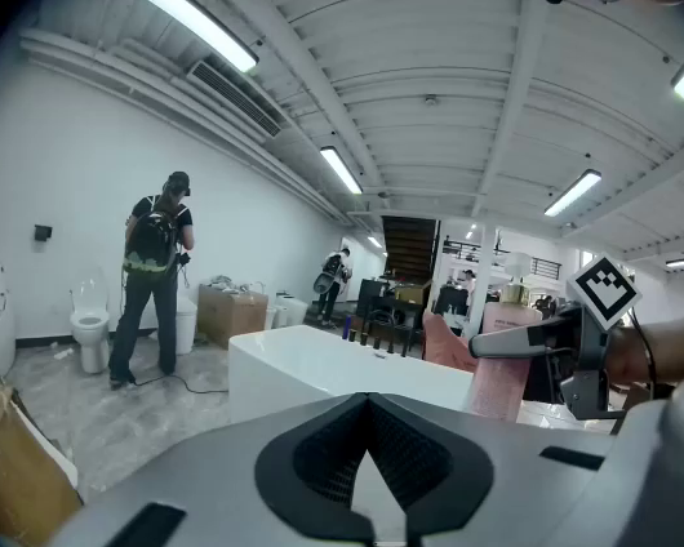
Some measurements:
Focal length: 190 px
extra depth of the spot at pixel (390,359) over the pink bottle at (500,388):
1.01 meters
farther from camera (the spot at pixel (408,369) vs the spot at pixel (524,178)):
the spot at pixel (524,178)
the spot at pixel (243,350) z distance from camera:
0.93 meters
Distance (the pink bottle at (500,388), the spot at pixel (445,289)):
4.04 meters
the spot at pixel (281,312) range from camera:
3.14 meters
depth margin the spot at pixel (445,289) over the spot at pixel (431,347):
1.92 meters
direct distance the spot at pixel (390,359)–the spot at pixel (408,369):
0.16 meters
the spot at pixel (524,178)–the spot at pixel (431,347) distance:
2.72 meters
